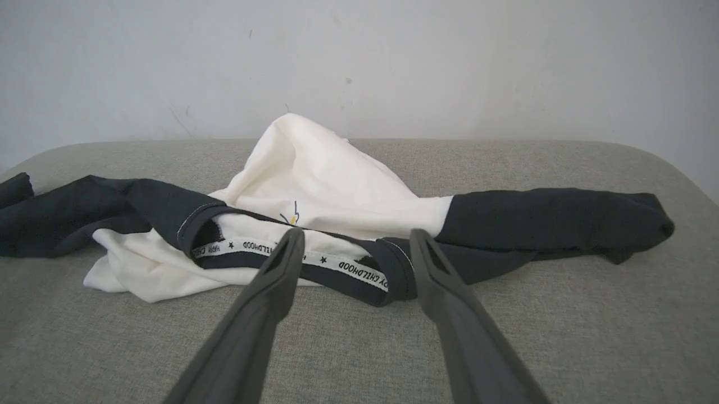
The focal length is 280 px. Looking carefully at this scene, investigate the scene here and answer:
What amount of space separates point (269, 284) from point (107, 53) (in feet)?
2.288

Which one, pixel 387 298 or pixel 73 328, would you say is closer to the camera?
pixel 387 298

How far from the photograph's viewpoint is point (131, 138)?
2.166ft

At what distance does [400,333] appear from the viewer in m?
0.185

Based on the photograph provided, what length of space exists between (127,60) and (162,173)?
33.9 cm

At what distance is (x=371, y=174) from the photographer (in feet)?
0.907

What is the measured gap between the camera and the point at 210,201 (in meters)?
0.222

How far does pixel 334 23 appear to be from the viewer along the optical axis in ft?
1.348

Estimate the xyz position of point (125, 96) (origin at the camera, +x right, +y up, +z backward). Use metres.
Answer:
(-0.495, 0.225, -0.575)

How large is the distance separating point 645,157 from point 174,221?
53.0 cm

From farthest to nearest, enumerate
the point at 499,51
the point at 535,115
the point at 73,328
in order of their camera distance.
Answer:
1. the point at 535,115
2. the point at 499,51
3. the point at 73,328

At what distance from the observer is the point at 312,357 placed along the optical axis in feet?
0.587

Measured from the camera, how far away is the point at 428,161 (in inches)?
13.36

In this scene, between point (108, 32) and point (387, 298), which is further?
point (108, 32)

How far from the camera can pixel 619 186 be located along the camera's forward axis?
288mm

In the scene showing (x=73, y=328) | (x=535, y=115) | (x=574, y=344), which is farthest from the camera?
(x=535, y=115)

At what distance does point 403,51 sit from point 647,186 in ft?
1.154

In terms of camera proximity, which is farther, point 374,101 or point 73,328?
point 374,101

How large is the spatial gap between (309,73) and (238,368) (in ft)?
1.605

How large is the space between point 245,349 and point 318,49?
0.471m

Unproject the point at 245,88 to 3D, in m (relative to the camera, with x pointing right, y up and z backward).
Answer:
(-0.208, 0.211, -0.515)

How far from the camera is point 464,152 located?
35.6 cm

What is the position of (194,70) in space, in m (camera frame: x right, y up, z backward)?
(-0.303, 0.243, -0.507)
